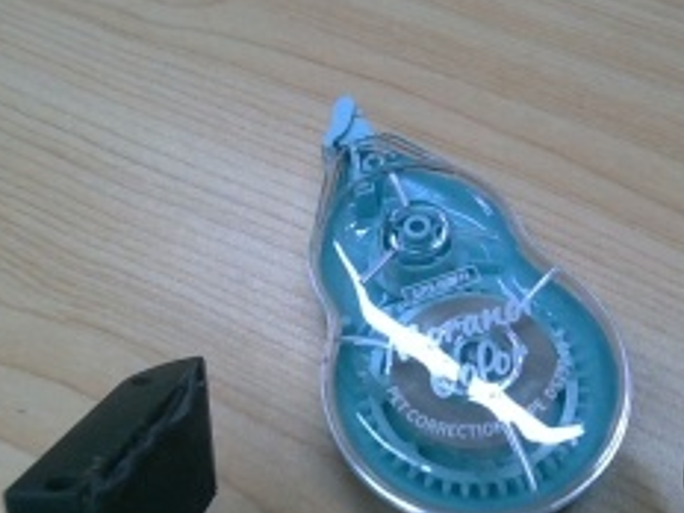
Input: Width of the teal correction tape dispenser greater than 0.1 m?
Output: No.
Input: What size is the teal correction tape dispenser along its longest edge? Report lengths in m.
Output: 0.071 m.
